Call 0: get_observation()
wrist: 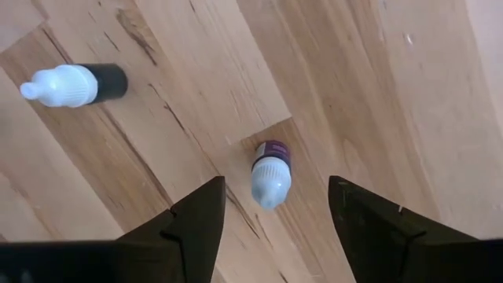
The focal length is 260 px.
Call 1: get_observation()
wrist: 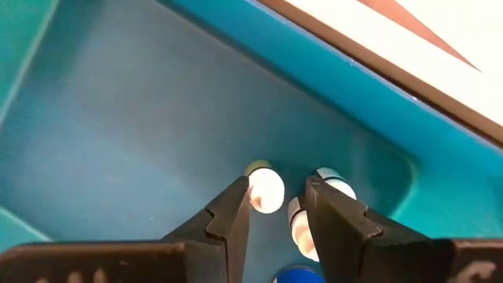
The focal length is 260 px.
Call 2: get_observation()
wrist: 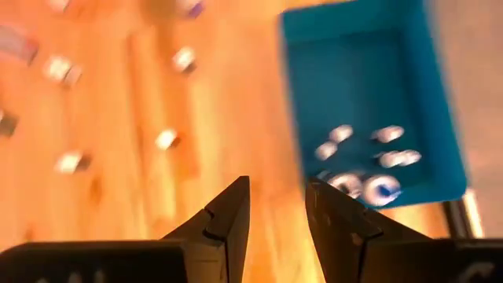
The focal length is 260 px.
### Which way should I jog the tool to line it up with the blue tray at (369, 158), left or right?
right

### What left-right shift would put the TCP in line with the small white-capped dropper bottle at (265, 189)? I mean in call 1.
left: 6 millimeters

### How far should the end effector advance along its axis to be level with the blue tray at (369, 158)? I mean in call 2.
225 millimeters

